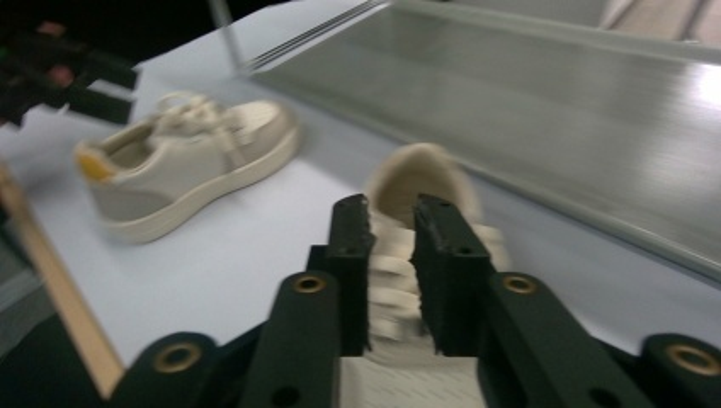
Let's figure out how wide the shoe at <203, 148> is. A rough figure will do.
8 cm
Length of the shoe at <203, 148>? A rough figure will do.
15 cm
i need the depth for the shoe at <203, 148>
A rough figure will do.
26 cm
